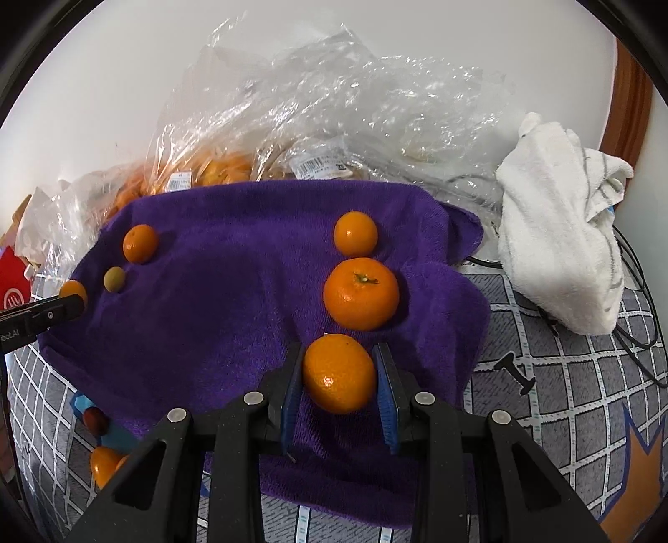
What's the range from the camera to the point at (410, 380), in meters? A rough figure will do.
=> 0.09 meters
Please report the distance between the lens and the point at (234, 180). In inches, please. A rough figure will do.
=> 10 inches
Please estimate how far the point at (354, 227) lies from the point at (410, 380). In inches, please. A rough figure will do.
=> 4 inches
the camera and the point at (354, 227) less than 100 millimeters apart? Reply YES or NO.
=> NO
